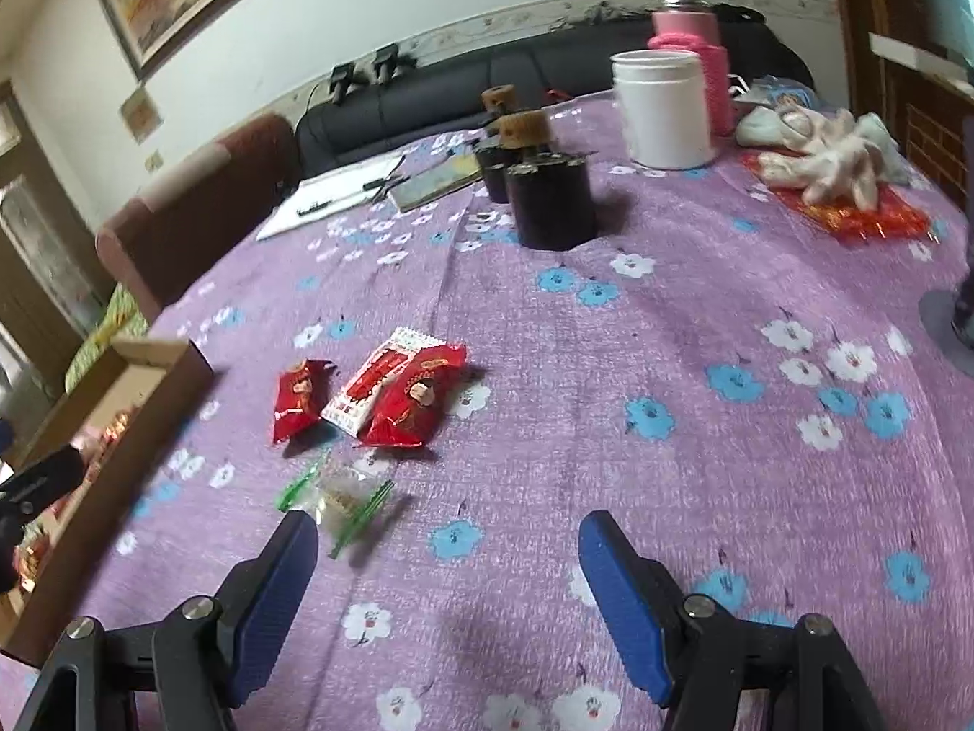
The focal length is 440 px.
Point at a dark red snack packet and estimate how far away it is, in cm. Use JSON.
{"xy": [409, 409], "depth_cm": 20.2}
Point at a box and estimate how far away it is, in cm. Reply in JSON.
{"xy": [161, 399], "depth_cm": 28.6}
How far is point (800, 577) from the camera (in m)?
0.106
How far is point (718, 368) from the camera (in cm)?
17.5
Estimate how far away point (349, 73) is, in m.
1.321
